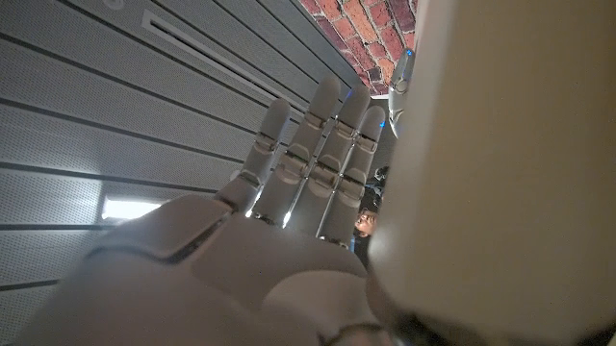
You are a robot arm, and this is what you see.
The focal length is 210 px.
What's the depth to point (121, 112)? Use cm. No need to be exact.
Its depth is about 95cm.
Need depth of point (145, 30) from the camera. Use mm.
991mm, roughly.
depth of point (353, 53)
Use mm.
912mm, roughly.
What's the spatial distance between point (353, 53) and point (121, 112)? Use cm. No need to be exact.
Best guess: 105cm.
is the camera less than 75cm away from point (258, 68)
no
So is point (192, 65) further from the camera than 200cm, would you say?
no
